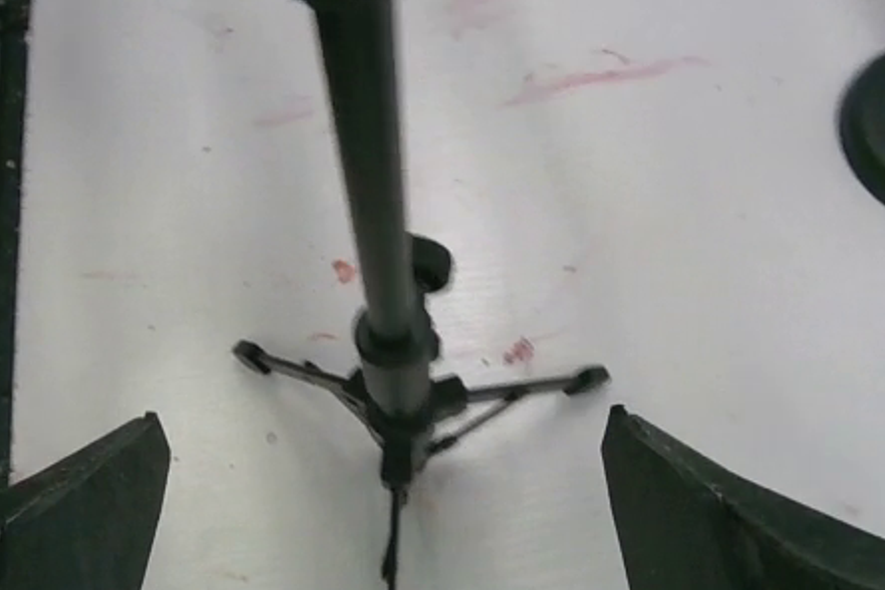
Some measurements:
What's the approach distance from the fingertips to the tripod stand seen at (x=395, y=397)? -> 1.7 in
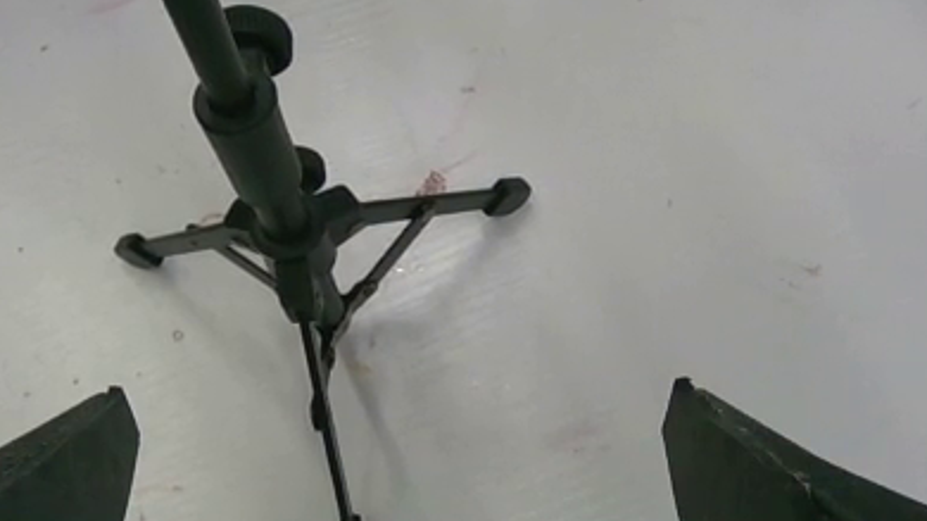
What's the approach distance from the fingertips to the tripod stand seen at (x=284, y=227)? -> 4.0 in
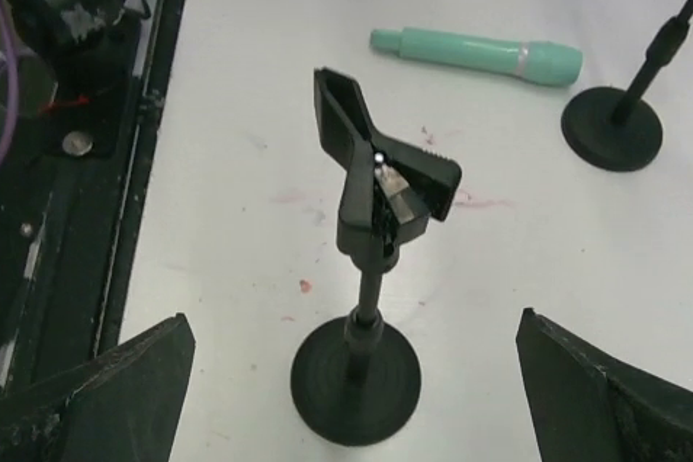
What's the approach distance from the fingertips to the round stand seen at (x=352, y=411)? -> 4.8 in
